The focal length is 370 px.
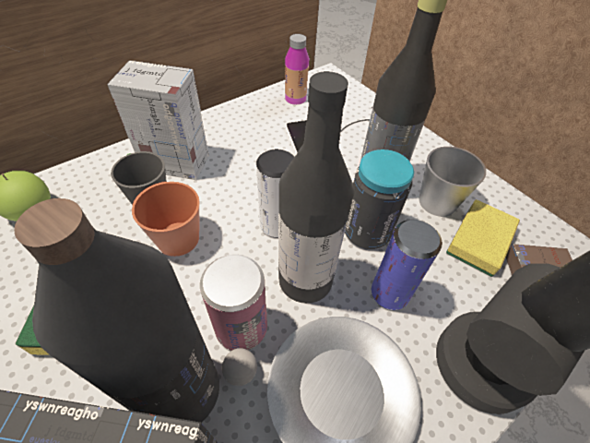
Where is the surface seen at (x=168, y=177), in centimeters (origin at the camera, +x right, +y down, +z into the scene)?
(-21.5, -7.4, 63.0)

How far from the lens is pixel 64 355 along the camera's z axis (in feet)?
0.698

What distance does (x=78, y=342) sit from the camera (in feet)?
0.682

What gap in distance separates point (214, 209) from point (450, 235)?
1.219 feet

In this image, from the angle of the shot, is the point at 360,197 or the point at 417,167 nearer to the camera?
the point at 360,197

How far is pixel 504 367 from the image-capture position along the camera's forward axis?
35.4 centimetres

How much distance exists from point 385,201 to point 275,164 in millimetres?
146

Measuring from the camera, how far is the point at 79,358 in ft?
0.697

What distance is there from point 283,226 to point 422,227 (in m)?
0.155

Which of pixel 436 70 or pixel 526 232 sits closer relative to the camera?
pixel 526 232

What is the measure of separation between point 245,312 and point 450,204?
1.201 feet

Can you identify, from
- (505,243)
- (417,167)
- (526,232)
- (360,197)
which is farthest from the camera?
(417,167)

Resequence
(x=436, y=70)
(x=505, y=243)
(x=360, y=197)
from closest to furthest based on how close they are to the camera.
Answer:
(x=360, y=197) < (x=505, y=243) < (x=436, y=70)

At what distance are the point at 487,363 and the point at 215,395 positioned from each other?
11.24 inches

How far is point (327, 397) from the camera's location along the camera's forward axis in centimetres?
42.1

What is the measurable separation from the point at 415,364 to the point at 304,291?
0.160 m

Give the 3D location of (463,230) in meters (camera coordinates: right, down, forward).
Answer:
(0.249, 0.013, 0.549)

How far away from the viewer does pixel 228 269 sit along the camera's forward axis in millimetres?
384

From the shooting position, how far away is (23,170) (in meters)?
0.682

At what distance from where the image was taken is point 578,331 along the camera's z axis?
0.947 feet

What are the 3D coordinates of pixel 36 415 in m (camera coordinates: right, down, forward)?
(-0.148, 0.111, 0.213)

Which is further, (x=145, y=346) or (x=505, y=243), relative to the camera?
(x=505, y=243)

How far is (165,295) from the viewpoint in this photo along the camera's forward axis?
0.772 ft
